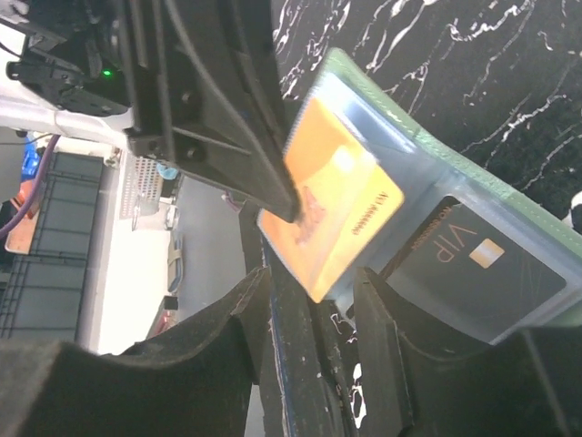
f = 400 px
1. How far from the camera would you say the point at (239, 201) is?
[1] 1.19 m
[2] 0.57 m
2
2. Quick one: how much further out is the point at (313, 42) than the point at (522, 55)?
[1] 0.50 m
[2] 0.23 m
[3] 0.11 m
[4] 0.05 m
2
3. What distance is the point at (369, 96) from the camera at?
[1] 0.15 m
[2] 0.08 m
1
4. How far is the point at (436, 86) located from the point at (369, 96)?
[1] 0.03 m
[2] 0.12 m
[3] 0.06 m
2
5. From where the camera sits, does the point at (436, 86) lie nearer than the point at (154, 178)?
[1] No
[2] Yes
2
6. How far does the camera sit from the point at (75, 278)?
[1] 3.60 m
[2] 2.31 m
[3] 1.48 m
[4] 0.95 m
2
